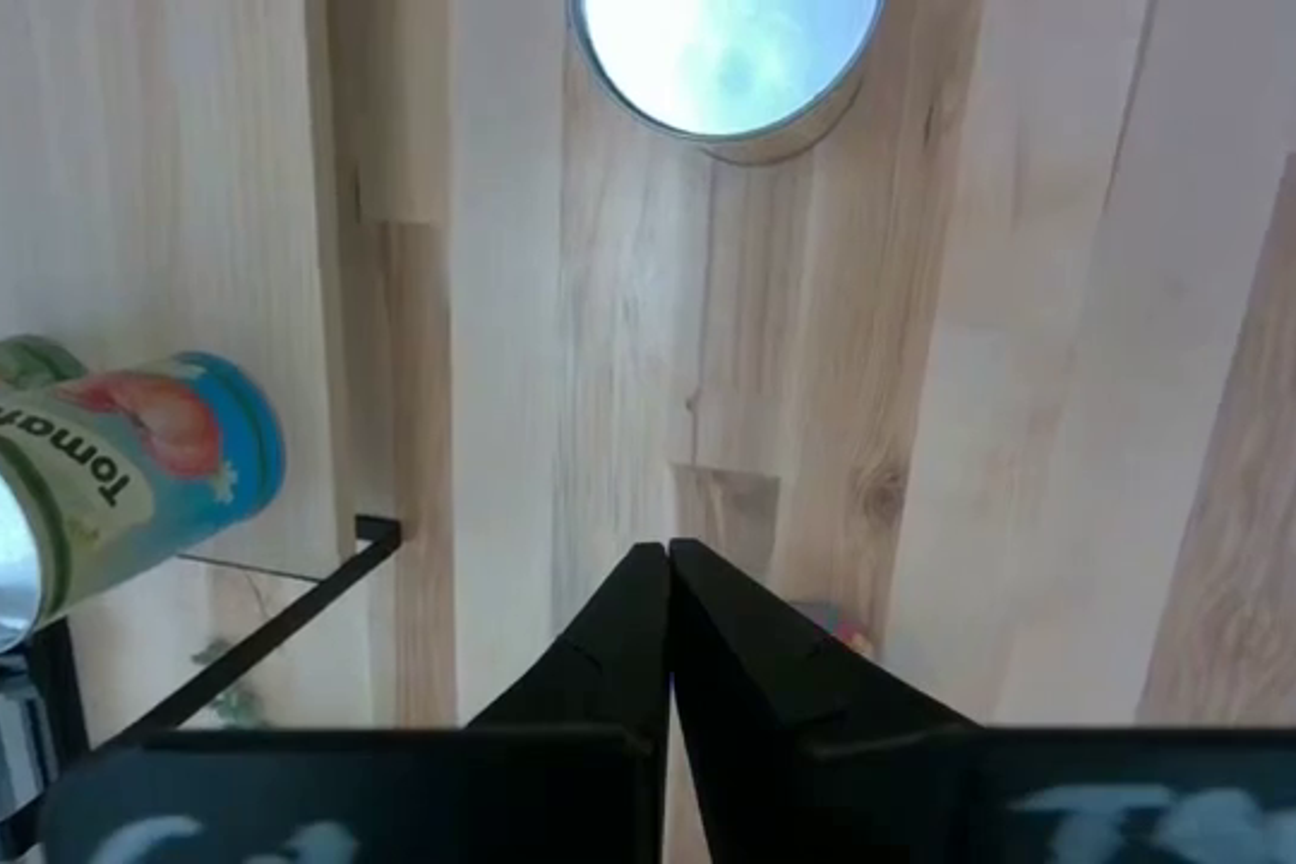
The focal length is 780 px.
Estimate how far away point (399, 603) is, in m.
0.346
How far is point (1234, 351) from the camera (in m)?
0.236
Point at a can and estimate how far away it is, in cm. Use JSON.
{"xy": [25, 495], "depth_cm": 19.5}
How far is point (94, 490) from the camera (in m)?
0.212
